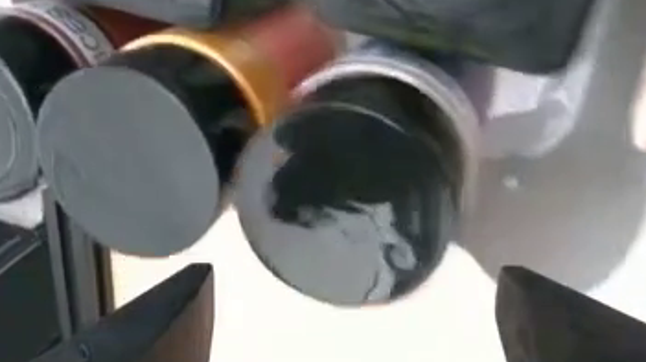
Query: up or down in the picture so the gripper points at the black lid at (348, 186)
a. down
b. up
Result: b. up
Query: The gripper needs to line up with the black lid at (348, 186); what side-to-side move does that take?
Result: 0.003 metres left.
